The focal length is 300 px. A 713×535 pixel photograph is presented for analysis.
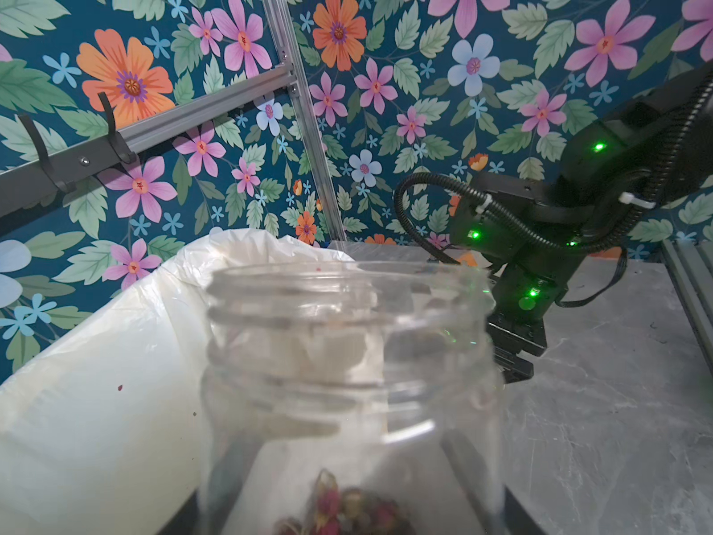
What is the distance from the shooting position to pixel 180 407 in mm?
304

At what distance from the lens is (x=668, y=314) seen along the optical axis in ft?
1.59

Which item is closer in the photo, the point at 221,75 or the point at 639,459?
the point at 639,459

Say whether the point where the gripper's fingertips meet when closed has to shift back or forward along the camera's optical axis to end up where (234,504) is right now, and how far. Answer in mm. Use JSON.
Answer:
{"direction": "back", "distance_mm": 27}

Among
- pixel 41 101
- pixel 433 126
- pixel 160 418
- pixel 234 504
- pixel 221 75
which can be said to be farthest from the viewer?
pixel 433 126

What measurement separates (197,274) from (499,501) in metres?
0.31

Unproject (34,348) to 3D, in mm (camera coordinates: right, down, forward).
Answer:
(-385, 91, 355)

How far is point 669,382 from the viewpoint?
408 mm

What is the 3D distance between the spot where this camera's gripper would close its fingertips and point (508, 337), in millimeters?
273

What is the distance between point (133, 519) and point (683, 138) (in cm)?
50.1

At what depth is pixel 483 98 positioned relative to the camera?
0.55 m

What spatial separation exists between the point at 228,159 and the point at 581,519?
0.70m

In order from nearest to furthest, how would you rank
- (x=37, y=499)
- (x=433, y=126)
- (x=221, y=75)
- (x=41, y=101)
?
(x=37, y=499)
(x=41, y=101)
(x=221, y=75)
(x=433, y=126)

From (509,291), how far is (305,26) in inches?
24.28

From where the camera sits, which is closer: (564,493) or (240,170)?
(564,493)

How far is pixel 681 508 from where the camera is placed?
0.31 meters

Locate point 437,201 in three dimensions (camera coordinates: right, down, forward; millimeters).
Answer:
(191, -146, 709)

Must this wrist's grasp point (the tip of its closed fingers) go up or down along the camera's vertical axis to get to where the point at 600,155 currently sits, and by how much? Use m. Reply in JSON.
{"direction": "up", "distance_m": 0.131}

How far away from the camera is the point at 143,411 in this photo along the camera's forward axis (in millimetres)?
280

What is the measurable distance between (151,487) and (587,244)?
436mm

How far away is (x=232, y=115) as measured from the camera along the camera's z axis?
55.3 centimetres

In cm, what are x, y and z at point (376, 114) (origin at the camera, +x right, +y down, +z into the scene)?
(4.3, -31.0, 64.7)

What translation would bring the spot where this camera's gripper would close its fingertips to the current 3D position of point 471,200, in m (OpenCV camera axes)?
(0.103, -0.107, 0.173)

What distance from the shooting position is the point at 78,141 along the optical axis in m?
0.37

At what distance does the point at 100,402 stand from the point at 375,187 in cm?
64.0

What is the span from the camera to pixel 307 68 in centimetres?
64.8

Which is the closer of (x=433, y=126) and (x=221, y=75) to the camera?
(x=221, y=75)
